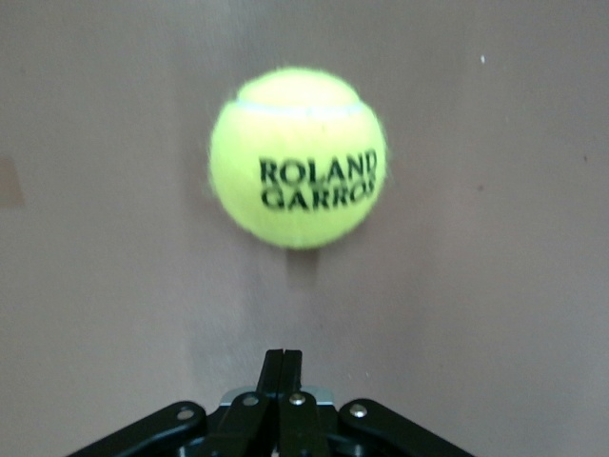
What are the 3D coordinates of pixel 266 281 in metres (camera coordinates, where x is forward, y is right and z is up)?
(0.196, -0.022, -0.026)

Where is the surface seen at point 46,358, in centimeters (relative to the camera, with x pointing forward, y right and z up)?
(19.7, -14.1, -6.8)

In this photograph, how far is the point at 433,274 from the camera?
0.672ft

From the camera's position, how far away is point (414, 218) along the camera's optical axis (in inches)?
7.65

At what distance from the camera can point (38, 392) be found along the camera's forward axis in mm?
202

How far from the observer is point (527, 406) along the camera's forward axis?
0.239 metres

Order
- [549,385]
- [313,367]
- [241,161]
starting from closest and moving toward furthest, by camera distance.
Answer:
[241,161], [313,367], [549,385]

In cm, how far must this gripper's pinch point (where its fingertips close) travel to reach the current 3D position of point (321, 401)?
4.6

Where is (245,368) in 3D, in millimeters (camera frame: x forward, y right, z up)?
(210, -35, -78)

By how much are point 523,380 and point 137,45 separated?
284 mm

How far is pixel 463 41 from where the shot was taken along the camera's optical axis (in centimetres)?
17.2

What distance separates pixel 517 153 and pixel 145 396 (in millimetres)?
243

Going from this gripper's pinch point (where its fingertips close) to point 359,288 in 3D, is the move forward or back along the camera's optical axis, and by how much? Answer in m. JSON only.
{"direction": "forward", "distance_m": 0.038}

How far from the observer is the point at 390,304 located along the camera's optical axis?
20.7cm

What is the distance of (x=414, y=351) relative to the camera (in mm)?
218

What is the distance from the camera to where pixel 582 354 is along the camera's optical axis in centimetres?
23.1

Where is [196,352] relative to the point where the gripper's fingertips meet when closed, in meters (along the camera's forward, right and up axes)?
(0.040, -0.051, -0.005)

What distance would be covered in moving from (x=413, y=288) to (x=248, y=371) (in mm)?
105

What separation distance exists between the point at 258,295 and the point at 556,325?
181 mm

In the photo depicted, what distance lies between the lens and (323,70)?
169mm

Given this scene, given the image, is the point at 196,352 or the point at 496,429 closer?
the point at 196,352

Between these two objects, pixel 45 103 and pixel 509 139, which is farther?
pixel 509 139

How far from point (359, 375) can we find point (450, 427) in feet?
0.253

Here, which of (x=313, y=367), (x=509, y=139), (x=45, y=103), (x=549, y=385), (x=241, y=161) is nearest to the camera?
(x=241, y=161)

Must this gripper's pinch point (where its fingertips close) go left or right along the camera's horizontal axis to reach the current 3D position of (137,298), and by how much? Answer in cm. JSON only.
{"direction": "left", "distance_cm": 7.9}

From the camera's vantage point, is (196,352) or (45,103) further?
(196,352)

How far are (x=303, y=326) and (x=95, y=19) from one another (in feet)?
0.574
